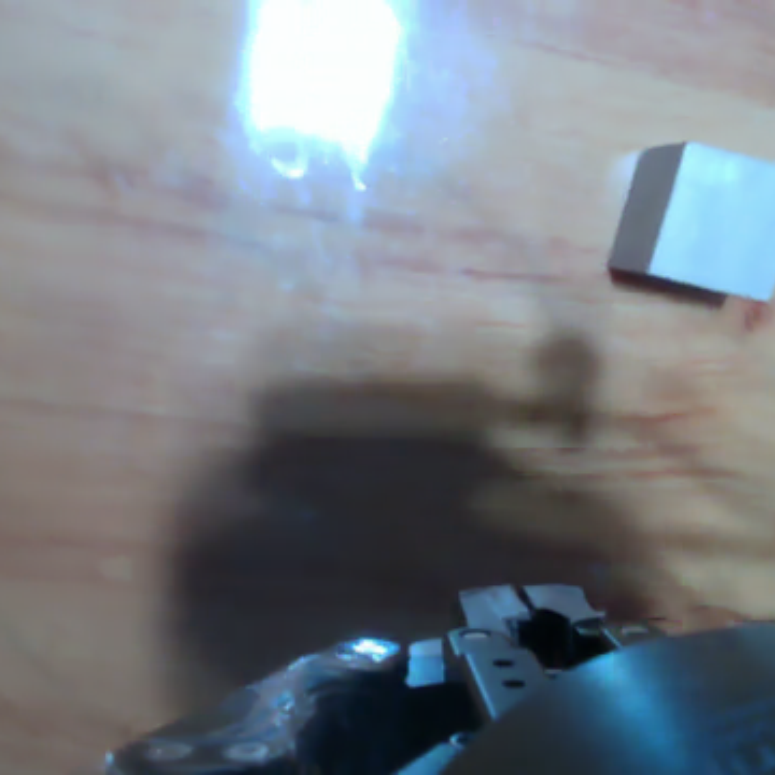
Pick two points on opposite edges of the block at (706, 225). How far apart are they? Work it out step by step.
Physical span ≈ 5.0 cm
Opposite edges: (692, 284), (725, 150)
Apparent span = √((725 − 692)² + (284 − 150)²) = 138 px
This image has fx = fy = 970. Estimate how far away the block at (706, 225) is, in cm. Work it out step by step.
Distance = focal length × physical span ÷ apparent span = 970 × 5.0 ÷ 138 = 35.1 cm
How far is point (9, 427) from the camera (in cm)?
42.0
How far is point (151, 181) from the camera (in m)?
0.402
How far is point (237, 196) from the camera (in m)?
0.405
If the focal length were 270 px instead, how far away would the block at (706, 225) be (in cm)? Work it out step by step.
Distance = focal length × physical span ÷ apparent span = 270 × 5.0 ÷ 138 = 9.8 cm
